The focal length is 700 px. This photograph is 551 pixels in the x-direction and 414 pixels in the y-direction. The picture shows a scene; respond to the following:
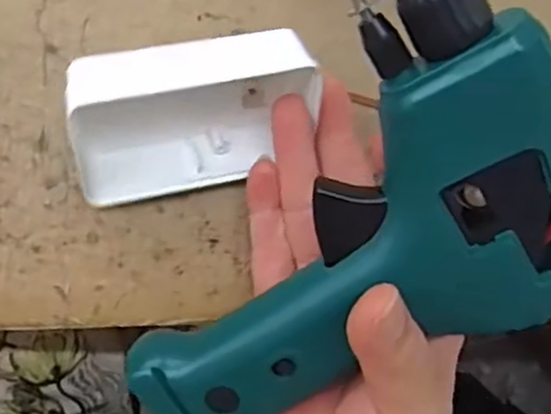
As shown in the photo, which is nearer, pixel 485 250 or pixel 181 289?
pixel 485 250

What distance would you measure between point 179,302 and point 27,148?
87 mm

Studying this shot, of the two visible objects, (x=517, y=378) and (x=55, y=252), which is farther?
(x=517, y=378)

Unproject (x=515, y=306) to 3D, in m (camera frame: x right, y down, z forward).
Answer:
(0.073, 0.030, 0.219)

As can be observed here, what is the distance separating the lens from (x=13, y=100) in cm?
27.6

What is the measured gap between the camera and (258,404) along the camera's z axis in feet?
0.804

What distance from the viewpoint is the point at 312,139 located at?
0.260 metres

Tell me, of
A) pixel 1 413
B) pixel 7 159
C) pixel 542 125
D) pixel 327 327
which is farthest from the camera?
pixel 1 413

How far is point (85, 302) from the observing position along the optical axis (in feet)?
0.922

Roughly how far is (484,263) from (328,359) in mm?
59

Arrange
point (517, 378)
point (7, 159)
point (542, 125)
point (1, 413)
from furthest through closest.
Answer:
1. point (517, 378)
2. point (1, 413)
3. point (7, 159)
4. point (542, 125)

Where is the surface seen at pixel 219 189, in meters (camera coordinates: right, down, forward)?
(-0.023, -0.007, 0.288)

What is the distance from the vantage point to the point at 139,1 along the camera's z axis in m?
0.285

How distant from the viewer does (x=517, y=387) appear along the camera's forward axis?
1.149 meters

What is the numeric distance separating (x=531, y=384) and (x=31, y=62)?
1077mm

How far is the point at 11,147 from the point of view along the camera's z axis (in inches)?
10.88

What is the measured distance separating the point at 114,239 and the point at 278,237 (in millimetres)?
68

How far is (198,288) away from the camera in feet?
0.943

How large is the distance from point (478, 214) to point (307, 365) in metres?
0.074

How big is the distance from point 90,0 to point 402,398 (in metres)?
0.194

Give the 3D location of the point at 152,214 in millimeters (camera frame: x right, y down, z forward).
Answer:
(-51, 3, 285)

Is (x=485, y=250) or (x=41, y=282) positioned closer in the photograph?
(x=485, y=250)

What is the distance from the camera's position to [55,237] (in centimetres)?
27.9
